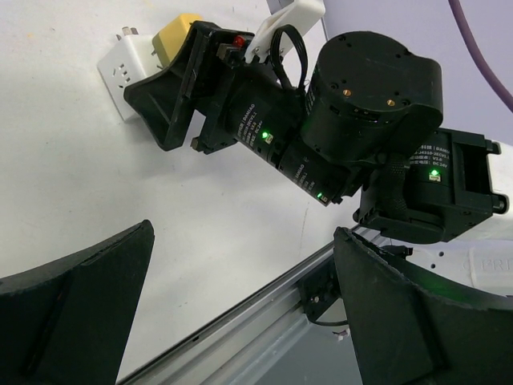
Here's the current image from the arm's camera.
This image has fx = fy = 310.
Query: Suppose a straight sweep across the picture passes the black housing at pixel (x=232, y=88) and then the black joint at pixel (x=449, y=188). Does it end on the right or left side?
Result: right
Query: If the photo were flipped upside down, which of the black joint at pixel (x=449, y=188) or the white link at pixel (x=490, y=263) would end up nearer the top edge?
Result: the white link
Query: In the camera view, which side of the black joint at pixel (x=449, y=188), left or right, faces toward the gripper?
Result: left
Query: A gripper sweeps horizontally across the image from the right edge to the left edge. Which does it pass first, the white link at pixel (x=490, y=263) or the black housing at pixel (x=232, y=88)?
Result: the white link
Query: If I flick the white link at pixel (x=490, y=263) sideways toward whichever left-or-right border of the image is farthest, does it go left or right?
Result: left
